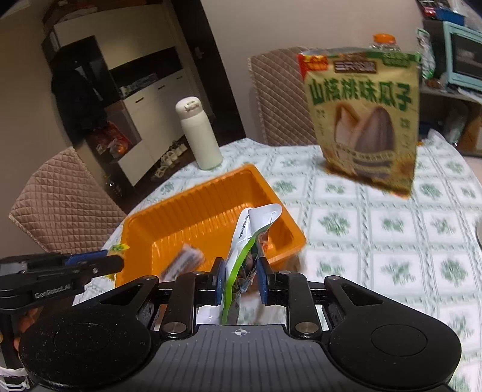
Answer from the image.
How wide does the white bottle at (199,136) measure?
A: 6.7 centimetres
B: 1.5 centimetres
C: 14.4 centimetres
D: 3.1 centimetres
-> A
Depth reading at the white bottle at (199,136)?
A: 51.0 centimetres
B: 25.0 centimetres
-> A
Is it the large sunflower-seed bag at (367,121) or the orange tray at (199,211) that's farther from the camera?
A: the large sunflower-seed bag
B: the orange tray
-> B
